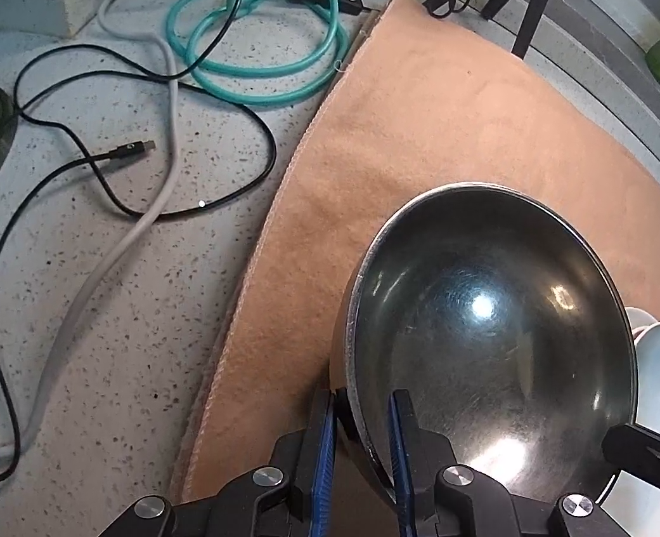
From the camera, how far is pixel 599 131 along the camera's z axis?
322 mm

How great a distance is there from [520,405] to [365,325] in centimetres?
8.3

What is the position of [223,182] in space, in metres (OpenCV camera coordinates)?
(-0.064, -0.052, 0.226)

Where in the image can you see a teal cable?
[271,72]

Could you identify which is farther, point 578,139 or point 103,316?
point 578,139

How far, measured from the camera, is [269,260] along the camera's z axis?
0.586 feet

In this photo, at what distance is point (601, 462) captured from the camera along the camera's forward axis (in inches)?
4.96

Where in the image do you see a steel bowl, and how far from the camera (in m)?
(488, 336), 0.159 m

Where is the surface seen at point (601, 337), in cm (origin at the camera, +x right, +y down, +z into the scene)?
(13.1, 3.1, 15.4)

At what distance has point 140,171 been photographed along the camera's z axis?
0.699 feet

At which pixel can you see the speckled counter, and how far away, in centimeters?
(73, 273), 18.5 centimeters

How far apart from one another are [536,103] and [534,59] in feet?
0.542

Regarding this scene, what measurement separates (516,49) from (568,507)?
383mm

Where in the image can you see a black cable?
[124,152]

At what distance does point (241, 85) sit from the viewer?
0.252 m

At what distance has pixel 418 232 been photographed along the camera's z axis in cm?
15.1

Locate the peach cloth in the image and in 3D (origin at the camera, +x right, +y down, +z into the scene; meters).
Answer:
(421,133), at (0.057, -0.087, 0.235)

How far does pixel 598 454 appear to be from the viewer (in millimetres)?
130

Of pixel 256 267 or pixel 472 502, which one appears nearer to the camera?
pixel 472 502

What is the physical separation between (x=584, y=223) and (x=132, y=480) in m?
0.353

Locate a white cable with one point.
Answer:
[110,258]

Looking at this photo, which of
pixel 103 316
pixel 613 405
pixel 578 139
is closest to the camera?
pixel 613 405

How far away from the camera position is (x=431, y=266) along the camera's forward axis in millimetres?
158
